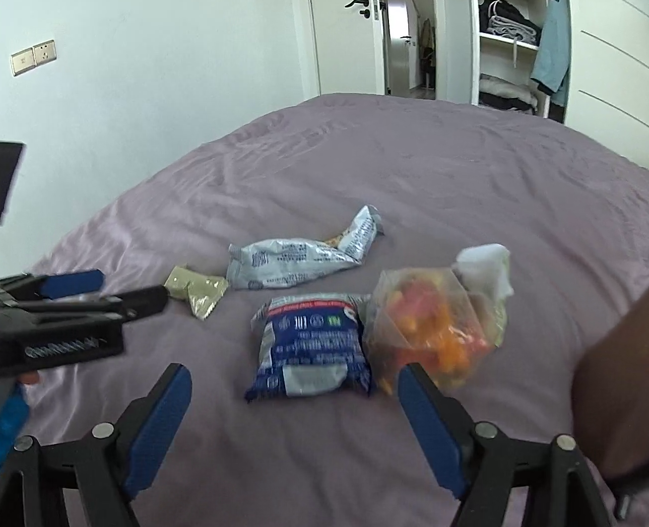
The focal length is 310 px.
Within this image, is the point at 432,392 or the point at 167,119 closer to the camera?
the point at 432,392

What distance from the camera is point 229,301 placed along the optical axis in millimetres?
242

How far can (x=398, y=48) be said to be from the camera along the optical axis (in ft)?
8.890

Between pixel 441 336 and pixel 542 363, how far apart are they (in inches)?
4.36

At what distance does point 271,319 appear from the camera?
0.186 meters

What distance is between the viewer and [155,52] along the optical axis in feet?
2.964

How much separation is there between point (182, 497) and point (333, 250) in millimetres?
216

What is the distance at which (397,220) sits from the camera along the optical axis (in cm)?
31.0

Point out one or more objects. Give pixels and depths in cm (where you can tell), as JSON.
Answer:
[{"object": "beige packet", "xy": [198, 291], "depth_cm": 22.9}, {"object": "clear bag", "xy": [430, 334]}, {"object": "dark blue packet", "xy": [312, 349], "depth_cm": 16.9}]

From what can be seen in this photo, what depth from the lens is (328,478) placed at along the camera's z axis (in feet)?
0.440

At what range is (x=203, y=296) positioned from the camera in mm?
231

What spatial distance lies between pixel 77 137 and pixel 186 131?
515mm

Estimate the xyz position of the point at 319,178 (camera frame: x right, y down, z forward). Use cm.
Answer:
(-0.6, -11.1, 39.3)

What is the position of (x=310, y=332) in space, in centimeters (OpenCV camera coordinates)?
(-0.8, 3.9, 17.4)

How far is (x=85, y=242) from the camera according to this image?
33.4cm

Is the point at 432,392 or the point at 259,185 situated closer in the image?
the point at 432,392

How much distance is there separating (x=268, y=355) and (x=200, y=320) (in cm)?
8.6

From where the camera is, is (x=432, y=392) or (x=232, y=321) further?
(x=232, y=321)
